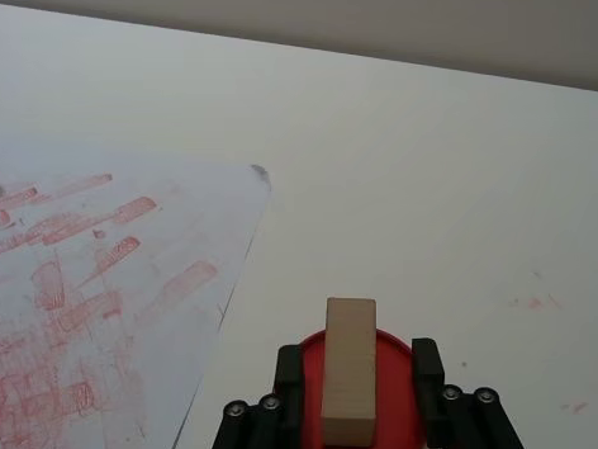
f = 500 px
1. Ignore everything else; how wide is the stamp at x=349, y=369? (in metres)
It's about 0.016 m across.
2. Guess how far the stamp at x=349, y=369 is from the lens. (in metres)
I'd say 0.158 m.
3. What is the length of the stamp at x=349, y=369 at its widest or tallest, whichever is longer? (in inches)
Roughly 1.9 in at its longest.
